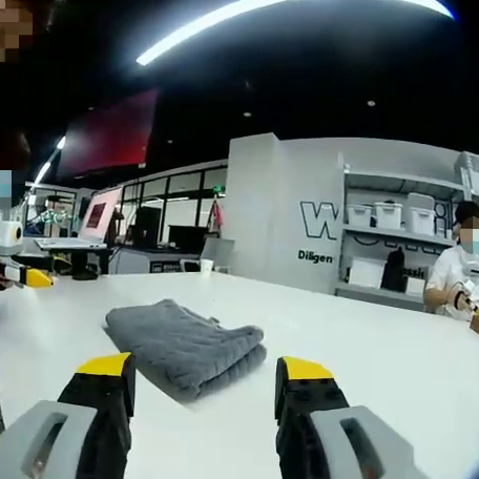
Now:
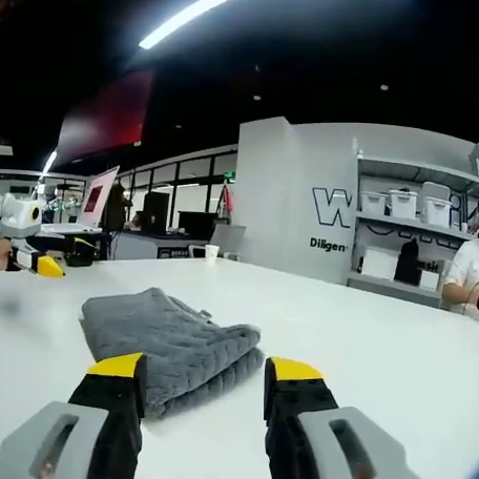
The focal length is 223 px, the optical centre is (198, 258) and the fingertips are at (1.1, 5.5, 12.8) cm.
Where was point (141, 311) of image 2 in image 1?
[159, 319]
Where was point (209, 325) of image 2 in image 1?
[219, 328]
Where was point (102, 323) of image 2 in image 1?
[129, 329]
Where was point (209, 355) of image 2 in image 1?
[227, 348]
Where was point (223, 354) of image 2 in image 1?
[237, 348]
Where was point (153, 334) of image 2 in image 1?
[175, 336]
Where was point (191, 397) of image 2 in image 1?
[217, 381]
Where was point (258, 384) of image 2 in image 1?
[267, 376]
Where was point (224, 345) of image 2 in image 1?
[237, 341]
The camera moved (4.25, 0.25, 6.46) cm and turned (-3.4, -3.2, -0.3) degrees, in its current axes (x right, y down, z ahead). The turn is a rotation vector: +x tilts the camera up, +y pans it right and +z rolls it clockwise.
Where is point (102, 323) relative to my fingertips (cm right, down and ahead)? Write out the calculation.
Match in image 1: (129, 329)
Lens distortion: too large to triangulate
Depth by eye: about 28.8 cm
Right of the camera: about -13.8 cm
Down from the camera: about 9.3 cm
From the fingertips = (right, down, depth) - fingertips = (-13.8, 9.3, 28.8) - (1.1, 5.5, 12.8) = (-14.9, 3.8, 16.0) cm
Between the fingers? no
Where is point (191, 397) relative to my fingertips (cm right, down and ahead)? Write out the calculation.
Match in image 1: (217, 381)
Lens distortion: too large to triangulate
Depth by eye: about 18.8 cm
Right of the camera: about -0.7 cm
Down from the camera: about 13.7 cm
From the fingertips = (right, down, depth) - fingertips = (-0.7, 13.7, 18.8) - (1.1, 5.5, 12.8) = (-1.8, 8.2, 6.0) cm
Between the fingers? no
